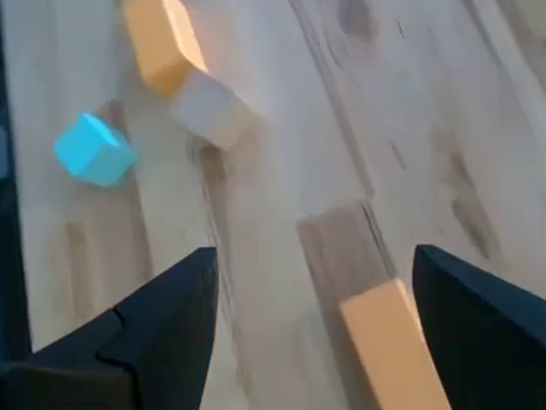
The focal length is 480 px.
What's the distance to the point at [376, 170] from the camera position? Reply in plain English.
Looks like 23.7 centimetres.
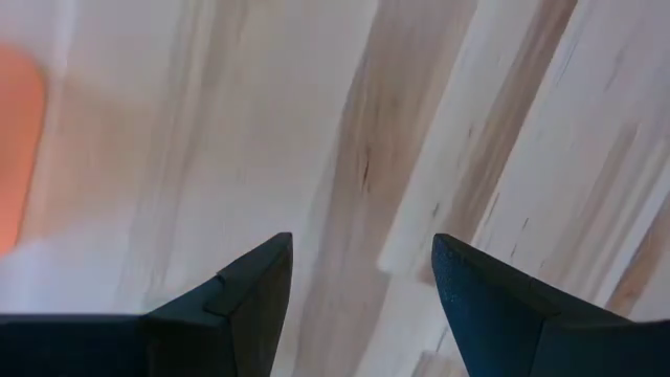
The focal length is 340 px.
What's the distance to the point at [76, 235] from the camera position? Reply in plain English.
Looks like 18.8 centimetres.
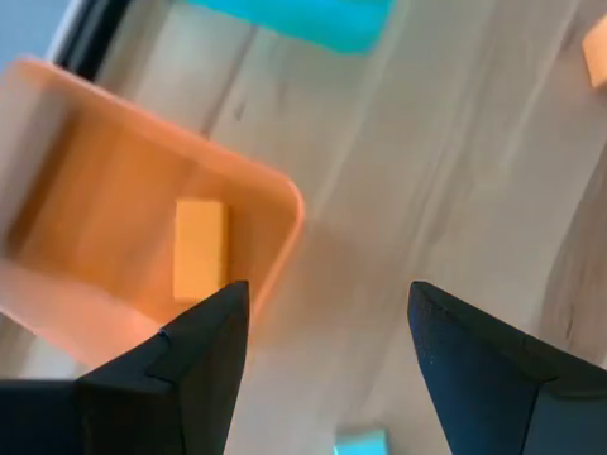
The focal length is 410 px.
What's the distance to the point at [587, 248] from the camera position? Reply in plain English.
Looks like 23.6 centimetres.
